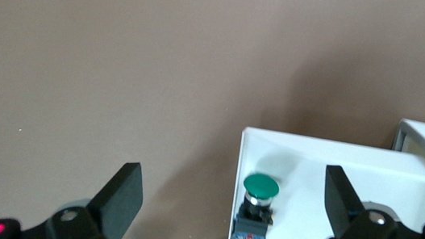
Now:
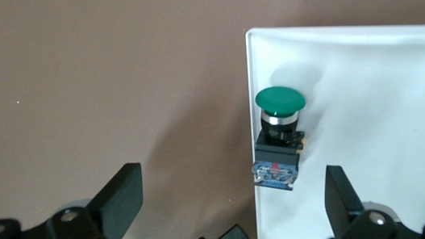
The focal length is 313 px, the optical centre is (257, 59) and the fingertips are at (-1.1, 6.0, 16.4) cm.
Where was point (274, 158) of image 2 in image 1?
[249, 229]
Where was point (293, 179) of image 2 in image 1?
out of view
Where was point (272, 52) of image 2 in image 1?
[259, 146]
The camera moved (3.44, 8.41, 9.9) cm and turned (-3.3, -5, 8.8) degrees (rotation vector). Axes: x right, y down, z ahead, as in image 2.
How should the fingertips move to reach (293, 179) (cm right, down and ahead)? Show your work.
Same point in image 1: out of view, so can't triangulate
Depth ~ 24.7 cm
Right of the camera = (x - centre x) * depth / focal length = (293 - 257) * 24.7 / 313 = 2.8 cm
Down from the camera = (y - centre y) * depth / focal length = (179 - 59) * 24.7 / 313 = 9.5 cm
Offset = (right, down, depth) - fingertips = (2.8, 9.5, 24.7) - (-1.1, 6.0, 16.4) = (3.9, 3.5, 8.3) cm
Is that point where the fingertips would close? no
